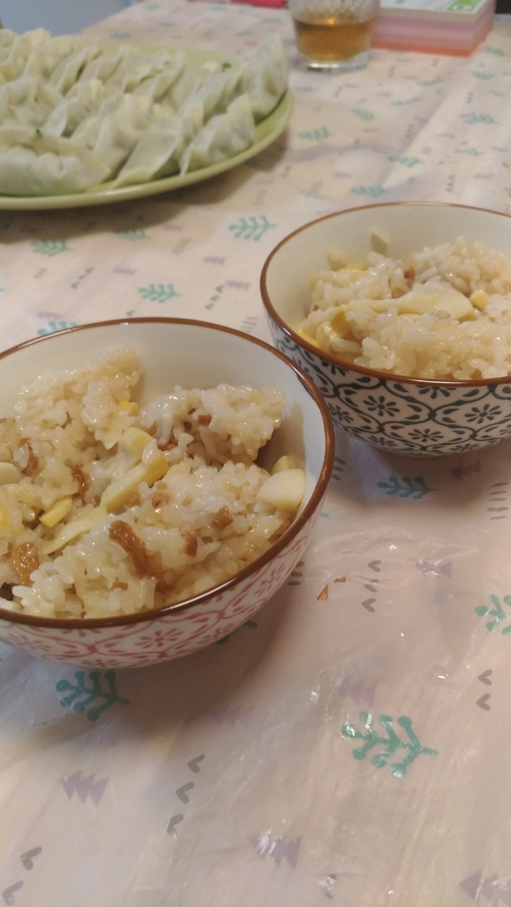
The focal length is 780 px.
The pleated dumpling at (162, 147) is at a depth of 49.1 centimeters.
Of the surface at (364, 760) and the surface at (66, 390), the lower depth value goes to the surface at (364, 760).
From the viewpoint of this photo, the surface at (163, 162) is 48.0 centimeters away.
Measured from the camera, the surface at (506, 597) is 26.8 centimeters away.
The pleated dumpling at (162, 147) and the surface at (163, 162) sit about 1.8 centimeters from each other.
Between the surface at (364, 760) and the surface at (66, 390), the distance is 16.0 centimeters.
